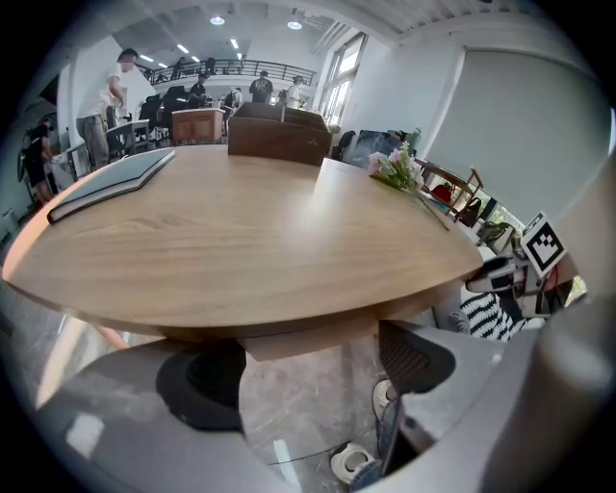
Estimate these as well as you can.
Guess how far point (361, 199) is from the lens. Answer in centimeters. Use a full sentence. The distance between the lens and point (361, 199) is 12.9 cm.
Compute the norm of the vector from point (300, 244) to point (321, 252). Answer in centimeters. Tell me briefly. Straight-line distance, point (300, 244) to point (321, 252): 1.6 cm.
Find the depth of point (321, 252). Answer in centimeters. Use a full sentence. The camera is separated from point (321, 252) by 8.4 cm.
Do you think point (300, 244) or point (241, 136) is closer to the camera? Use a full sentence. The nearer to the camera, of point (300, 244) and point (241, 136), is point (300, 244).
